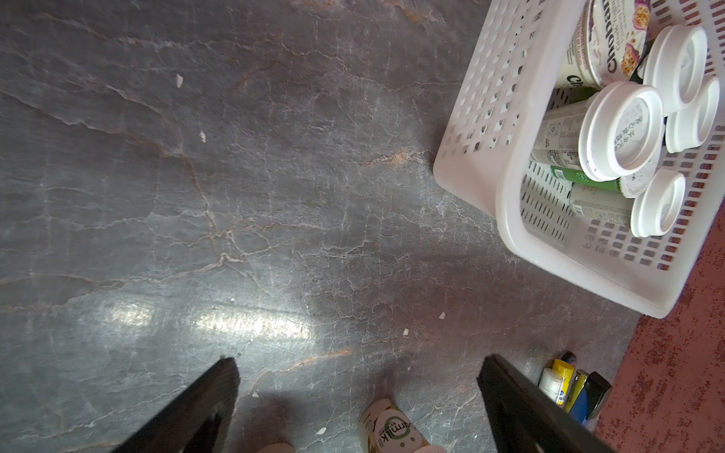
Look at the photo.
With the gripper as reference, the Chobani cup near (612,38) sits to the right.
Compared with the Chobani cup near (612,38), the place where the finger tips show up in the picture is lower.
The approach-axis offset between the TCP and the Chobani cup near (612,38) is 18.7 cm.
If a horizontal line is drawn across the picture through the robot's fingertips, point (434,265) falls above it.
